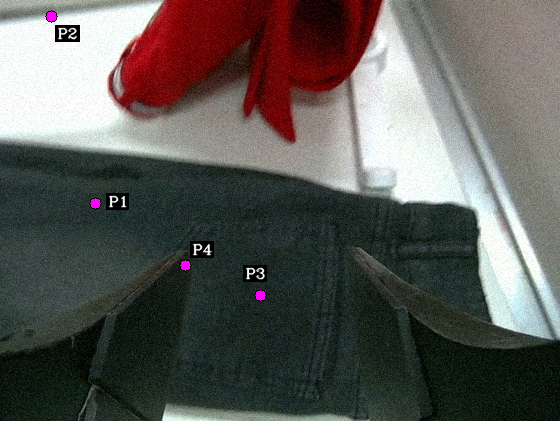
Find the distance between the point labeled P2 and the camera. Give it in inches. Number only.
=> 21.7
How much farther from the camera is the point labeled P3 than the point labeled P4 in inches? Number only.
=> 6.1
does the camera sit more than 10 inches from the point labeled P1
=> yes
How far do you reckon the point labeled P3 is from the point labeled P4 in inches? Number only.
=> 6.4
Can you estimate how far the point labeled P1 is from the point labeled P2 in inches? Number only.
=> 14.5
